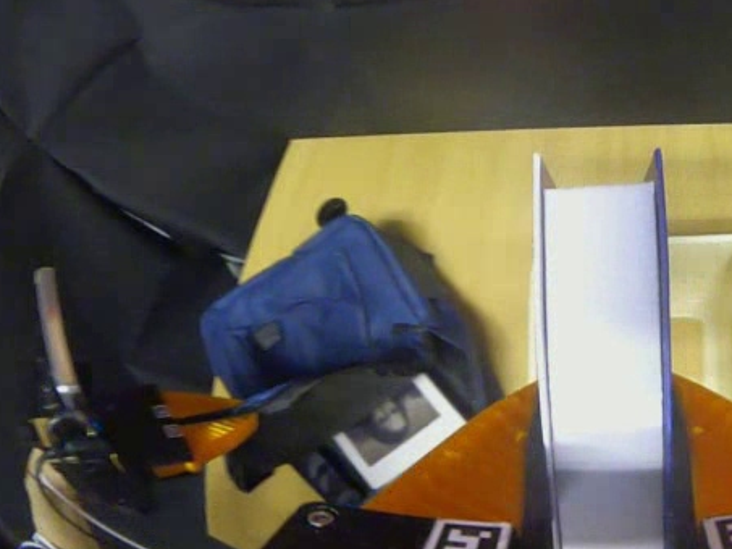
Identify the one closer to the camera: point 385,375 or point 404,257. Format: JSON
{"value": "point 385,375"}
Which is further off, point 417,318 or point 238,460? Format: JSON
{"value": "point 417,318"}
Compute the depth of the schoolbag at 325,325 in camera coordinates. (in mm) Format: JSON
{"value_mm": 584}
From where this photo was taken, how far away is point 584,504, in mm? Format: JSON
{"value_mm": 112}
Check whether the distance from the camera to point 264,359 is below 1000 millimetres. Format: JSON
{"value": true}
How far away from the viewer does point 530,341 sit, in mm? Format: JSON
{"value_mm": 557}
